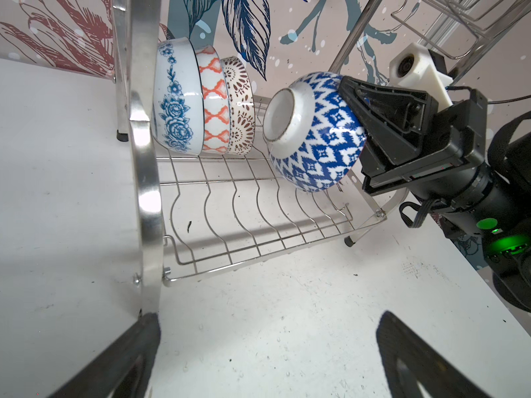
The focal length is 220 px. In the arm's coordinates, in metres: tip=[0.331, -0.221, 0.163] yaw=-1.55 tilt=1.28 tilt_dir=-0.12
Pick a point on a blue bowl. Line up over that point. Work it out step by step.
Blue bowl: at (322, 138)
Going straight down, the gripper lands at: (191, 379)
Error right in the image ≈ 0.044 m
Error up in the image ≈ 0.132 m
Image right, in the arm's axes = (cos(yaw), sin(yaw)) = (cos(-1.55), sin(-1.55)) = (0.021, -1.000)
Image up, in the arm's axes = (-sin(yaw), cos(yaw)) = (1.000, 0.021)
Move = error right · image right + error up · image up = 0.044 · (0.021, -1.000) + 0.132 · (1.000, 0.021) = (0.133, -0.041) m
New position = tip + move = (0.331, -0.221) + (0.133, -0.041) = (0.464, -0.262) m
Length of the move = √(0.133² + (-0.041)²) = 0.139 m
Lined up before the move (within 0.02 m)? 0.139 ≥ 0.02, so no
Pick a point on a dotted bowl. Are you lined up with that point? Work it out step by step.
Dotted bowl: at (242, 110)
Going straight down, the gripper lands at: (191, 379)
Error right in the image ≈ -0.017 m (as if seen from straight overhead; perspective puts the point's pixel right of the landing spot)
Error up in the image ≈ 0.204 m
Image right, in the arm's axes = (cos(yaw), sin(yaw)) = (cos(-1.55), sin(-1.55)) = (0.021, -1.000)
Image up, in the arm's axes = (-sin(yaw), cos(yaw)) = (1.000, 0.021)
Move = error right · image right + error up · image up = -0.017 · (0.021, -1.000) + 0.204 · (1.000, 0.021) = (0.204, 0.021) m
New position = tip + move = (0.331, -0.221) + (0.204, 0.021) = (0.535, -0.200) m
Length of the move = √(0.204² + 0.021²) = 0.205 m
Lined up (within 0.02 m)? 0.205 ≥ 0.02, so no
